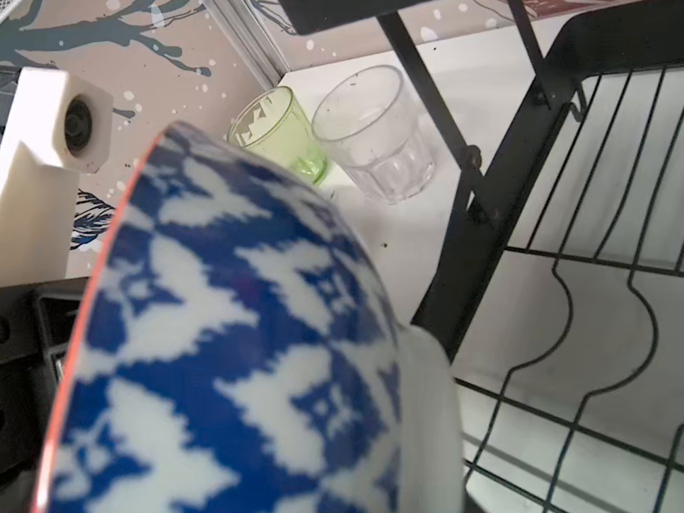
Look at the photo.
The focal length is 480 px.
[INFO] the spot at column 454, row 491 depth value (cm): 8
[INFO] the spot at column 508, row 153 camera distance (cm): 33
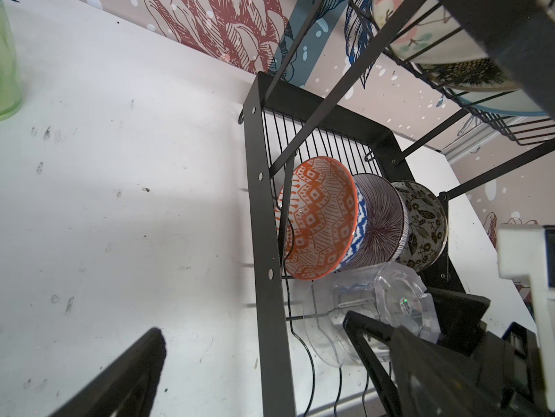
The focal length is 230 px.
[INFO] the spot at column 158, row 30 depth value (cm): 38
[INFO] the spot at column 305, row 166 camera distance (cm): 26
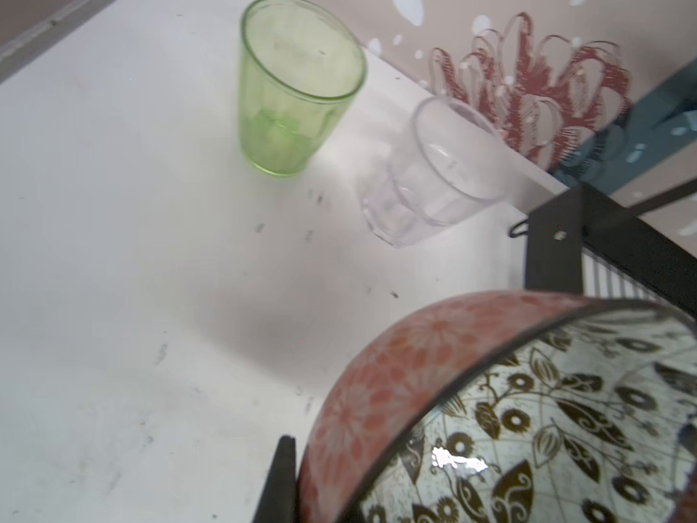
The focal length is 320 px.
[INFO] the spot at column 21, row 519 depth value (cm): 13
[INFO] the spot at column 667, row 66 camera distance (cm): 38
